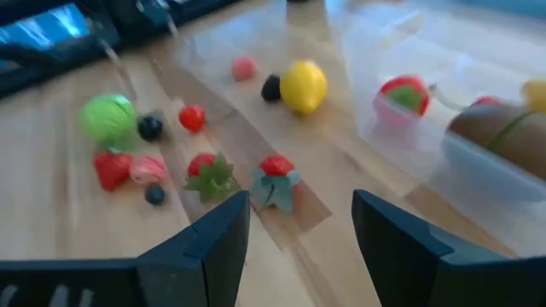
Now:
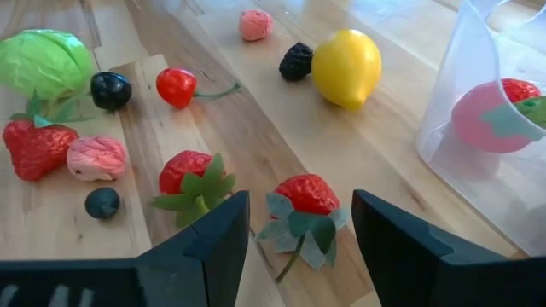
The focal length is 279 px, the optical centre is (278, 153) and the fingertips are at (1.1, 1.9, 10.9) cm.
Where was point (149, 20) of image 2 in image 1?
[169, 75]
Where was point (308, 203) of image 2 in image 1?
[273, 170]
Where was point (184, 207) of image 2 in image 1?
[203, 188]
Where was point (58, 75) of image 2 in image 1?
[117, 123]
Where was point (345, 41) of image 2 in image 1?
[298, 67]
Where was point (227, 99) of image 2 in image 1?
[227, 121]
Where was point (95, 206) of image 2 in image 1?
[151, 196]
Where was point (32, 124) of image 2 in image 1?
[108, 153]
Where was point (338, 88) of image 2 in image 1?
[297, 100]
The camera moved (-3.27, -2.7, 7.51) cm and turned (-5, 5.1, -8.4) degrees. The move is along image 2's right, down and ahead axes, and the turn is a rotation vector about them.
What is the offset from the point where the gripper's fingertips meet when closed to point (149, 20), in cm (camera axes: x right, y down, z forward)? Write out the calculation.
Same point in image 1: (169, 75)
Lens distortion: small
Without the rotation = (169, 75) rotated by (5, -5.1, 8.4) degrees = (151, 26)
Shift in y = 26 - 20 = 6 px, too small to triangulate
Depth ≈ 27.0 cm
Right of the camera ≈ -12.6 cm
Down from the camera ≈ -13.1 cm
From the fingertips = (right, down, depth) - fingertips = (-12.6, -13.1, 27.0) - (1.1, 1.9, 10.9) = (-13.7, -15.0, 16.1) cm
If I closed now, would that point be between the fingertips? no
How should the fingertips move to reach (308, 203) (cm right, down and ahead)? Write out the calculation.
Same point in image 1: (273, 170)
Lens distortion: small
Without the rotation = (273, 170) rotated by (5, -5.1, 8.4) degrees = (247, 143)
Shift in x = 247 - 308 = -61 px
Pixels from centre = 247 - 278 = -31 px
Depth = (focal length * move right - pixels from centre * move ahead) / shift = (279 * (-3.27) - (-31) * 7.51) / (-61) = (-912.33 - (-232.81)) / (-61) = -679.52 / (-61) = 11.1 cm
Right of the camera = (x - centre x) * depth / focal length = (308 - 278) * 11.1 / 279 = 1.2 cm
Down from the camera = (y - centre y) * depth / focal length = (203 - 153) * 11.1 / 279 = 2.0 cm
From the fingertips = (right, down, depth) - fingertips = (1.2, 2.0, 11.1) - (1.1, 1.9, 10.9) = (0.1, 0.1, 0.2) cm
If I closed now, would that point be between the fingertips? yes
